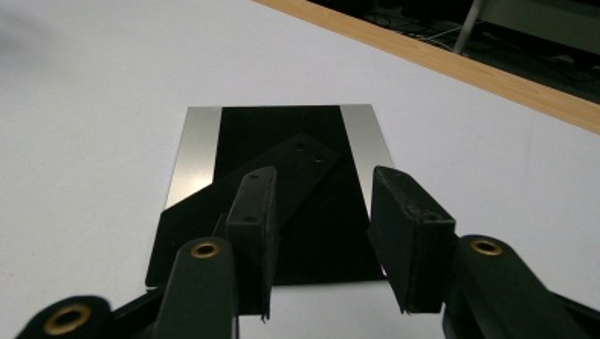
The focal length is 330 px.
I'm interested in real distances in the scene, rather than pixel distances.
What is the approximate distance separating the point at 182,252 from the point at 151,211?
0.539 feet

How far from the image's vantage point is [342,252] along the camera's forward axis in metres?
0.198

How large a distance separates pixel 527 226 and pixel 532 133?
10.7 centimetres

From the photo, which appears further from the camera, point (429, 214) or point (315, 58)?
point (315, 58)

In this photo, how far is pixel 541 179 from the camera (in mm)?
254

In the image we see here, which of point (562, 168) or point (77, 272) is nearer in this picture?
point (77, 272)

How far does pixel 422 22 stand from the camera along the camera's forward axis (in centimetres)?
206.5

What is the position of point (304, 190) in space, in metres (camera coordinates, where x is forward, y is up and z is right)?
(0.224, -0.014, 0.003)

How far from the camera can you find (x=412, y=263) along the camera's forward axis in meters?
0.074

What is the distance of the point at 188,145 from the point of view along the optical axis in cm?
25.5

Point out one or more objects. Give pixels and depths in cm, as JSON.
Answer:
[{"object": "plate", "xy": [278, 132], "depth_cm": 26.6}]

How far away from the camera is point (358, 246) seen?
0.201 m

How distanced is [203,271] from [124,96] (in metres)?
0.283

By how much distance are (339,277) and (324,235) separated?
2.7cm

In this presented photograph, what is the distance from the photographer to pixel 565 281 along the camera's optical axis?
20.0 centimetres

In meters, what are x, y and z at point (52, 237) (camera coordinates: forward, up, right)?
(0.199, -0.042, -0.151)

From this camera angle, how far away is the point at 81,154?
24.5 centimetres

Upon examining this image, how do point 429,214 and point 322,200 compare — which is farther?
point 322,200
